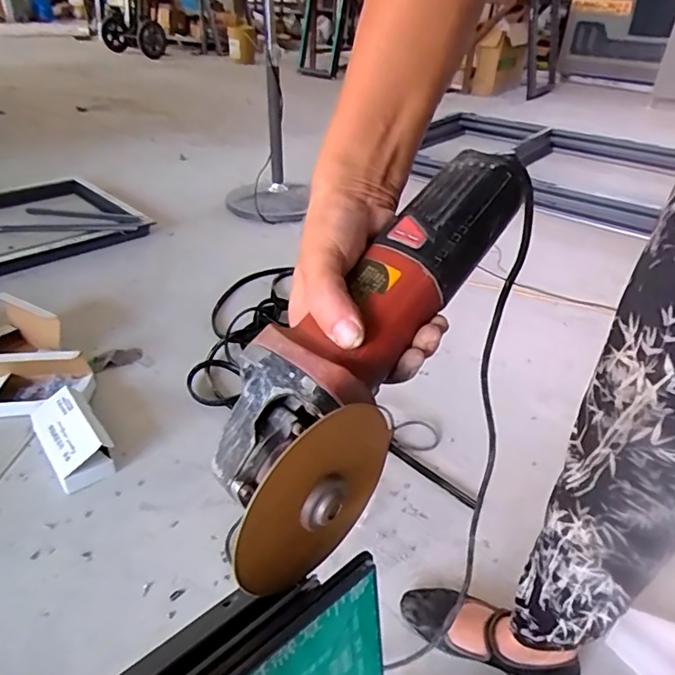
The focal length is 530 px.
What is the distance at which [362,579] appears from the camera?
0.264 metres

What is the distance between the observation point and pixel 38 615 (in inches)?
32.50

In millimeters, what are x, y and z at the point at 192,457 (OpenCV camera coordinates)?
(-303, 250, 1111)

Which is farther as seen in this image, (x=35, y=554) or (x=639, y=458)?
(x=35, y=554)

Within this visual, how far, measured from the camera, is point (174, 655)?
25.9 cm

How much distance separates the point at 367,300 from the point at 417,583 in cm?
74.8

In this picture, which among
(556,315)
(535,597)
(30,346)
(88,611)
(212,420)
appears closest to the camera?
(535,597)

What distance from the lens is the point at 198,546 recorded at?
3.059ft

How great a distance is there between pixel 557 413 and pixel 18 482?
45.74 inches

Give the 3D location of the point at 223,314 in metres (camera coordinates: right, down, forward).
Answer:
(-0.332, -0.067, 1.546)

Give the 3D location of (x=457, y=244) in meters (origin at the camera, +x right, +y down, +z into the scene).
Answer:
(0.070, -0.055, 0.311)

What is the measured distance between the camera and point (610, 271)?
2.041 metres

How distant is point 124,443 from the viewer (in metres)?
1.092

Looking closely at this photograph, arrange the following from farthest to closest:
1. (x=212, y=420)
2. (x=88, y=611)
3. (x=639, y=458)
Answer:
(x=212, y=420) > (x=88, y=611) > (x=639, y=458)

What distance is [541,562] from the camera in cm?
66.8

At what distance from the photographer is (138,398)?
1.241 meters

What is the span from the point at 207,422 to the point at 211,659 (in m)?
0.969

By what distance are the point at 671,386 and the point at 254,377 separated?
379mm

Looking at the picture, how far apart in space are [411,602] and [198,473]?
487mm

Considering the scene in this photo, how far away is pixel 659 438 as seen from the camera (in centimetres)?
48.3

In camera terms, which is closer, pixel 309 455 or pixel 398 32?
pixel 309 455

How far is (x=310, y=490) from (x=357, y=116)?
0.234 m

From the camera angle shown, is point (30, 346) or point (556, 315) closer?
point (30, 346)
